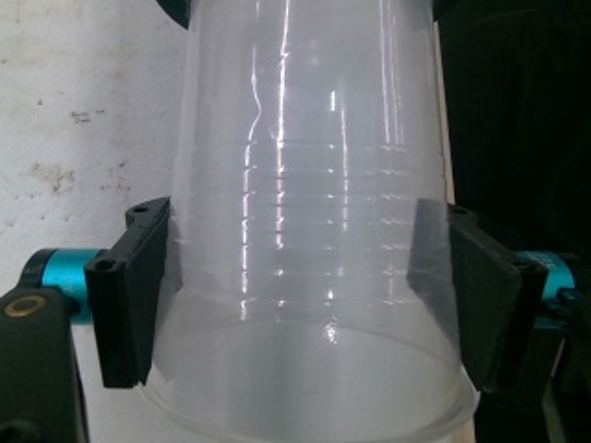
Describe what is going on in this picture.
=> A translucent plastic cup is between the two black jaws of a gripper, with its wide rim toward the bottom of the view. The gripper has bright teal parts on both sides. Behind it is a pale, marked surface on the left and a very dark area on the right.
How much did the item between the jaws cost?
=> Can't tell from the photo
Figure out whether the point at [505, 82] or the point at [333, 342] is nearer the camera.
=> the point at [333, 342]
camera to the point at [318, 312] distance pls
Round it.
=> 9 cm
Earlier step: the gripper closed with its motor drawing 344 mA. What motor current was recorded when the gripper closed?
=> The motor was drawing 344 mA when the gripper closed.
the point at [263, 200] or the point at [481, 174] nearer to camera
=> the point at [263, 200]
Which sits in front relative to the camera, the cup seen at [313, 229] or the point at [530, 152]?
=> the cup seen at [313, 229]
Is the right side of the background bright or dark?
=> Very dark
